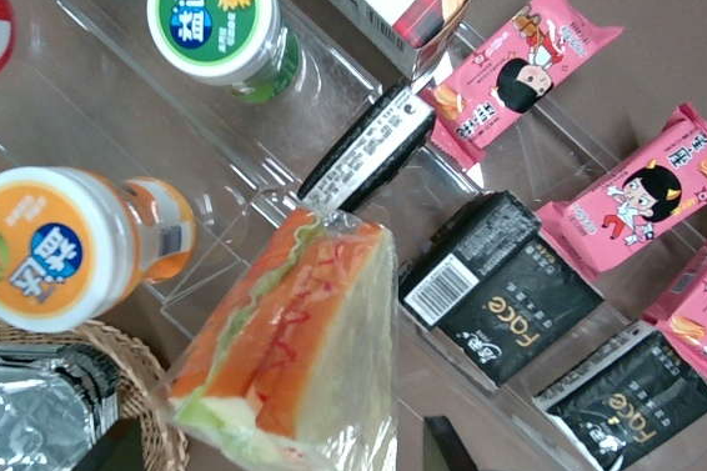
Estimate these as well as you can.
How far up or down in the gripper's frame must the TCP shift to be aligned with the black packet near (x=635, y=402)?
3.6 centimetres down
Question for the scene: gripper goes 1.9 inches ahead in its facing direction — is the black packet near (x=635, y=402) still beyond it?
yes
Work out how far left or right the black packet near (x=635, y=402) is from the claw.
17.7 centimetres to the right
